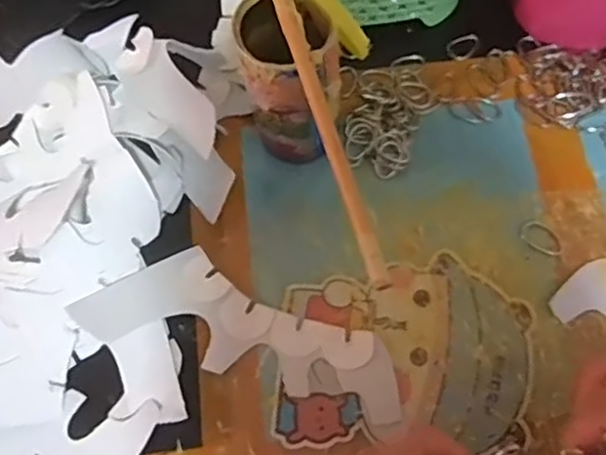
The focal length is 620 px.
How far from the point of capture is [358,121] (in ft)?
1.619

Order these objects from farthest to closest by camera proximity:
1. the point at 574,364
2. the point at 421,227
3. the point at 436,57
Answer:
the point at 436,57
the point at 421,227
the point at 574,364

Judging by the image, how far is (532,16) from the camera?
509 mm

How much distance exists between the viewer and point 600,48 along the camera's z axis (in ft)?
1.645

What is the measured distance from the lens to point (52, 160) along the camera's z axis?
48.7cm

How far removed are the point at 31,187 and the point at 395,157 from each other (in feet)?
0.883

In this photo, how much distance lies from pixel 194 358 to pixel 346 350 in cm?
10.8

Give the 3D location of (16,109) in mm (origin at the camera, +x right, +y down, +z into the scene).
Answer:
(-213, -86, 489)

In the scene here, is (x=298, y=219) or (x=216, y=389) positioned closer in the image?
(x=216, y=389)

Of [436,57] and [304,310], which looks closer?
[304,310]

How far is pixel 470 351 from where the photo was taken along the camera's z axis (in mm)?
427

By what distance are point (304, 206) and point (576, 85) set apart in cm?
24.1

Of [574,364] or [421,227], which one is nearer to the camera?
[574,364]

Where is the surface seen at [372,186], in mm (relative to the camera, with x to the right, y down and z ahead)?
(54, -30, 480)

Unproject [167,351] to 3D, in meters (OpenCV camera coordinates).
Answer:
(-0.093, 0.087, 0.433)

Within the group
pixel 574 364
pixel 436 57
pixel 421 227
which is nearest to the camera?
pixel 574 364

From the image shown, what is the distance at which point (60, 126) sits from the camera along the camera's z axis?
481 mm

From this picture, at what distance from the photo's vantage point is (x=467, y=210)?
0.468m

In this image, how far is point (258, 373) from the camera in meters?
0.429

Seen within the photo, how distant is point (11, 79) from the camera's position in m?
0.511

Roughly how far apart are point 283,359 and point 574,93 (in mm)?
312

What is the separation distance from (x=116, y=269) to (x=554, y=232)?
31.8cm

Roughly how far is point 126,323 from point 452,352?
230mm
